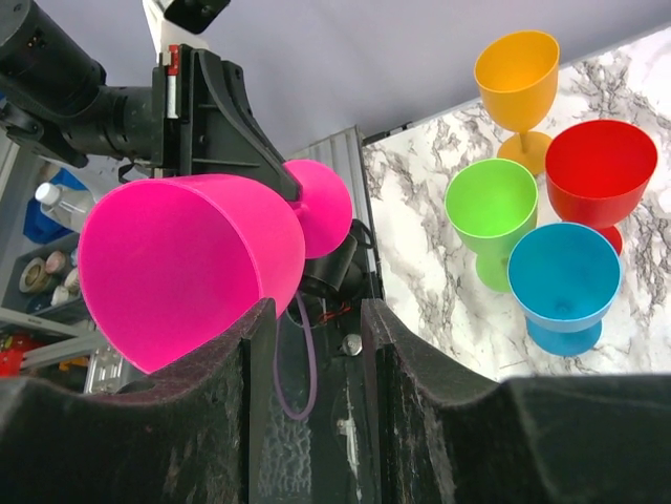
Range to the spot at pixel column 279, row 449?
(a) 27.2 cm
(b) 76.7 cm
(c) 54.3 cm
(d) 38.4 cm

(c) 54.3 cm

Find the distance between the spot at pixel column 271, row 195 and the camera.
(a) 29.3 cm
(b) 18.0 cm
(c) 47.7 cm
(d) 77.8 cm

(b) 18.0 cm

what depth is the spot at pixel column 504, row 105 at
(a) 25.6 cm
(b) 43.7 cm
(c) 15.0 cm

(b) 43.7 cm

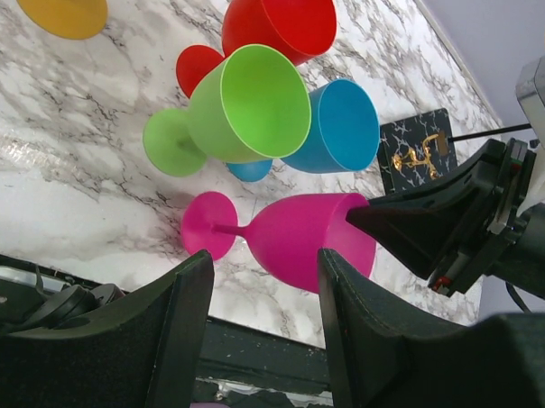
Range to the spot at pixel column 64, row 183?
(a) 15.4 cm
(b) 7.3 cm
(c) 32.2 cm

(c) 32.2 cm

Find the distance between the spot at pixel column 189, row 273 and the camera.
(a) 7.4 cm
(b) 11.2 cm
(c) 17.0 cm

(b) 11.2 cm

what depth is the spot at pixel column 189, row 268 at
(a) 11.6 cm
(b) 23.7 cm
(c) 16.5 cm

(a) 11.6 cm

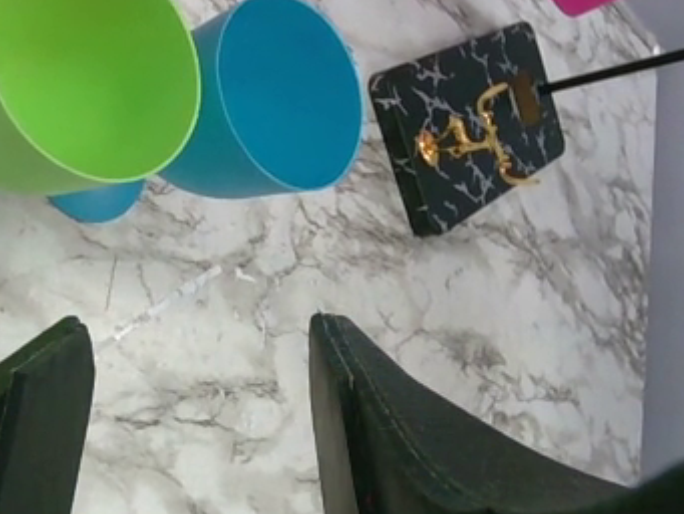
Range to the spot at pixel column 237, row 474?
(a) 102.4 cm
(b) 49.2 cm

(b) 49.2 cm

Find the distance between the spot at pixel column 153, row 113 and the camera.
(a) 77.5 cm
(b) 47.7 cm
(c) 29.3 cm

(c) 29.3 cm

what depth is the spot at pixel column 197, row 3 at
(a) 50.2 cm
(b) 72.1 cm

(a) 50.2 cm

